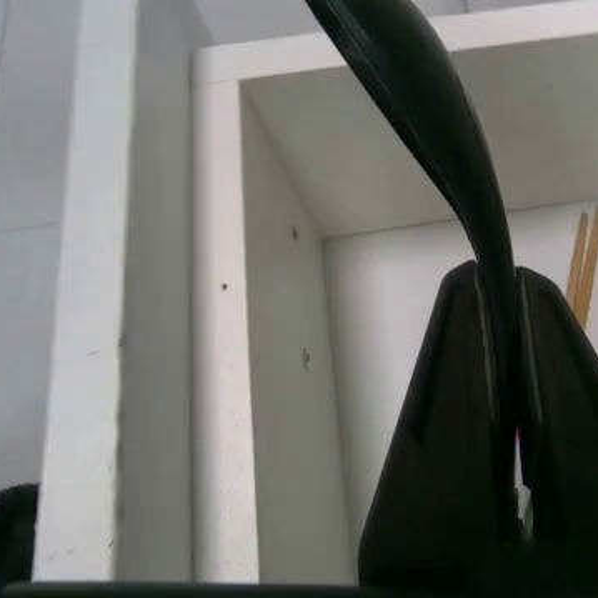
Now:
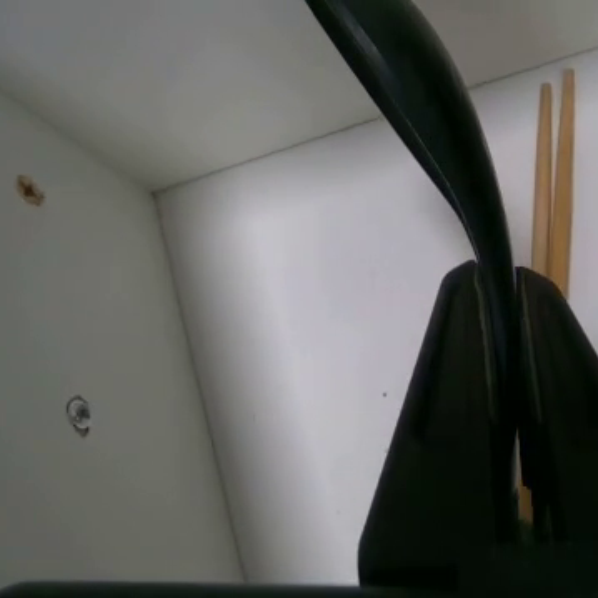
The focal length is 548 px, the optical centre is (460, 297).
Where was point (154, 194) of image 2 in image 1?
[323, 241]
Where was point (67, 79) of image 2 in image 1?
[321, 175]
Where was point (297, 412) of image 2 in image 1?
[393, 396]
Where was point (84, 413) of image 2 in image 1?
[304, 360]
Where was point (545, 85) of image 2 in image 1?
[584, 214]
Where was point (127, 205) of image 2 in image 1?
[315, 246]
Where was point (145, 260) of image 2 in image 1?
[318, 282]
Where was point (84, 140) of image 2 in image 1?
[307, 205]
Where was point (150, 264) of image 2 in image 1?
[319, 285]
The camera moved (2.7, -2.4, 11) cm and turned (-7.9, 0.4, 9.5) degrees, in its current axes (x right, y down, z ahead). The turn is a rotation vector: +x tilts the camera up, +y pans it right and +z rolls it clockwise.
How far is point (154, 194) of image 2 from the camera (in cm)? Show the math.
Same point in image 1: (323, 241)
Lens distortion: small
With the camera's turn undone = (323, 241) rotated by (7.9, -0.4, -9.5) degrees = (302, 188)
Parallax in x = 302 − 154 = 148 px
Pixels from centre = 302 − 460 = -158 px
Depth = (focal length × move right − pixels from centre × move ahead) ÷ parallax = (548 × 2.7 − (-158) × 11) ÷ 148 = (1479.6 − (-1738)) ÷ 148 = 3217.6 ÷ 148 = 21.7 cm
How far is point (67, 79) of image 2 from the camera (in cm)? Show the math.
Same point in image 1: (321, 175)
Lens distortion: small
With the camera's turn undone = (321, 175) rotated by (7.9, -0.4, -9.5) degrees = (286, 119)
Parallax in x = 286 − 67 = 219 px
Pixels from centre = 286 − 460 = -174 px
Depth = (focal length × move right − pixels from centre × move ahead) ÷ parallax = (548 × 2.7 − (-174) × 11) ÷ 219 = (1479.6 − (-1914)) ÷ 219 = 3393.6 ÷ 219 = 15.5 cm
